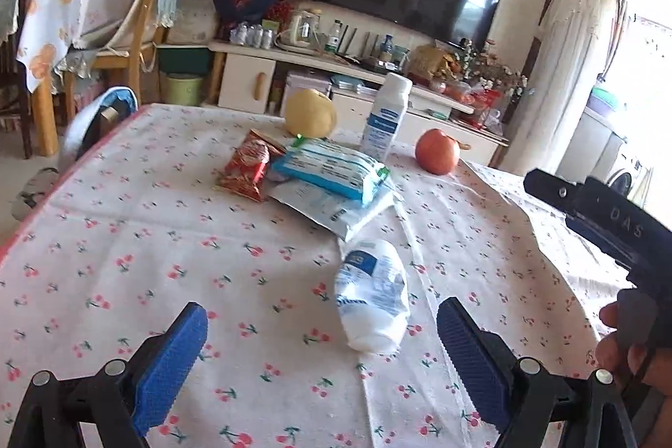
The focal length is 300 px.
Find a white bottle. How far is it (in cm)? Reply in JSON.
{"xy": [389, 109], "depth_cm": 40.7}
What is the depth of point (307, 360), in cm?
17.7
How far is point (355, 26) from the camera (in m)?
1.444
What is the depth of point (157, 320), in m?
0.168
